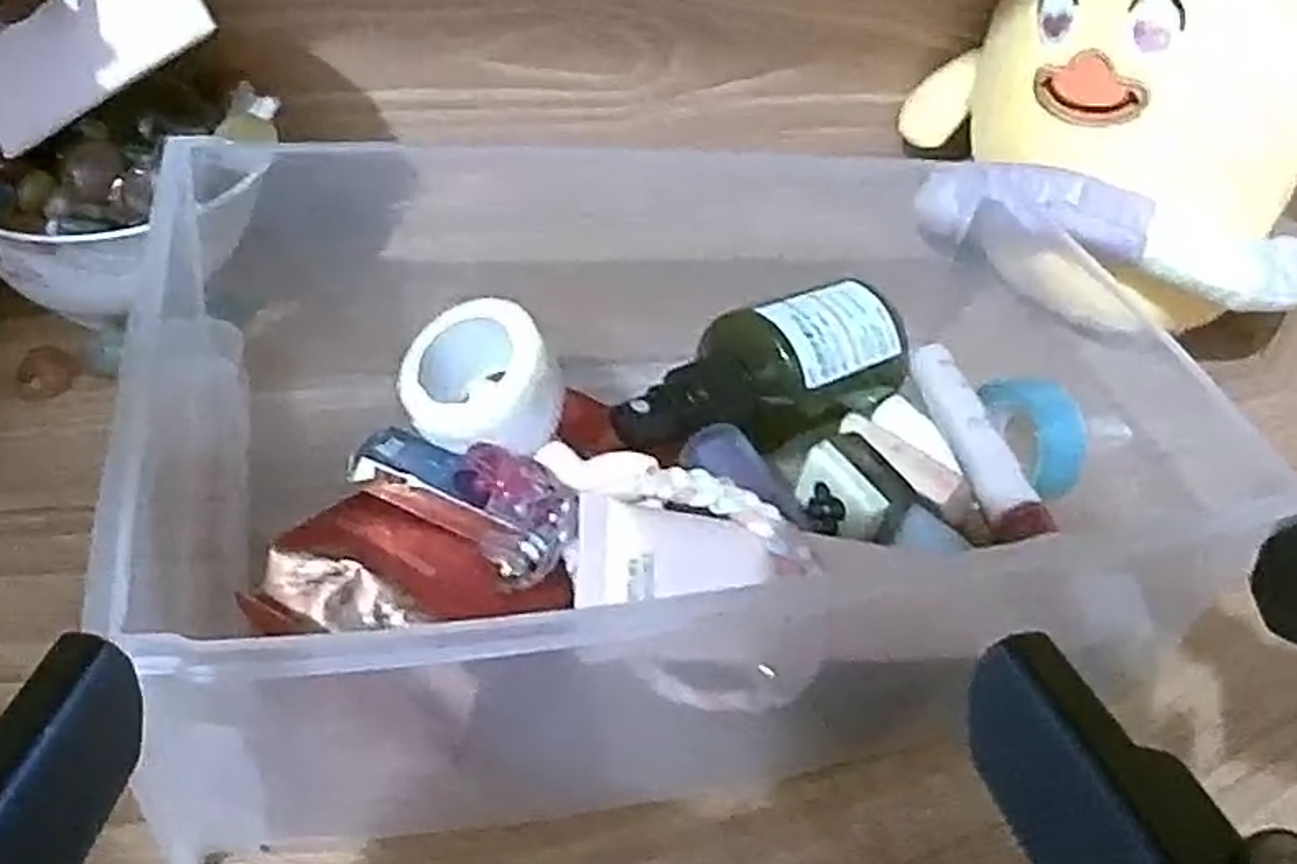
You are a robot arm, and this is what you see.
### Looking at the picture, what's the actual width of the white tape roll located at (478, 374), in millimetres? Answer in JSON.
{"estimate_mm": 41}

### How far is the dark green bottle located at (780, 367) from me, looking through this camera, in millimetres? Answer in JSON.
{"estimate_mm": 266}

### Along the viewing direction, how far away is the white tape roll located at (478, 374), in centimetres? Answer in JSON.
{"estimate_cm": 25.7}

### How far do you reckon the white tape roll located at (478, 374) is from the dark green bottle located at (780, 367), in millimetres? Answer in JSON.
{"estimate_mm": 80}

